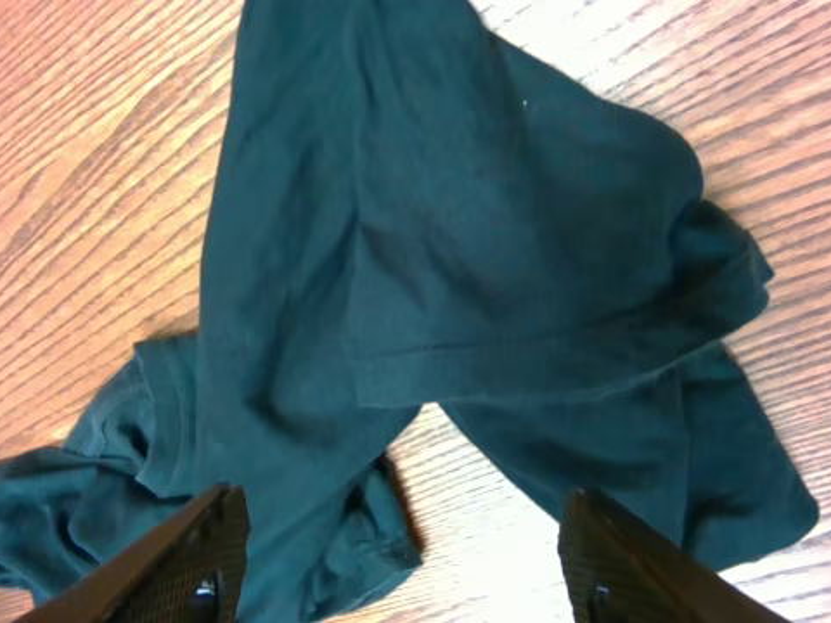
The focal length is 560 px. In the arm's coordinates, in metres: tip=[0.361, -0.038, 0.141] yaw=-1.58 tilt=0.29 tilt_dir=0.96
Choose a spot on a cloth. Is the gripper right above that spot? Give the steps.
Cloth: pixel (473, 256)
Where the gripper would land: (486, 311)
Gap right in the image ≈ -0.006 m
Gap up in the image ≈ 0.021 m
Image right, in the arm's axes = (cos(yaw), sin(yaw)) = (cos(-1.58), sin(-1.58)) = (-0.009, -1.000)
Image up, in the arm's axes = (-sin(yaw), cos(yaw)) = (1.000, -0.009)
Move = gap right * image right + gap up * image up = -0.006 * (-0.009, -1.000) + 0.021 * (1.000, -0.009) = (0.021, 0.006) m
New position = tip + move = (0.361, -0.038) + (0.021, 0.006) = (0.382, -0.032) m
Length of the move = sqrt(0.021^2 + 0.006^2) = 0.022 m
Lined up (within 0.02 m)? 0.022 >= 0.02, so no
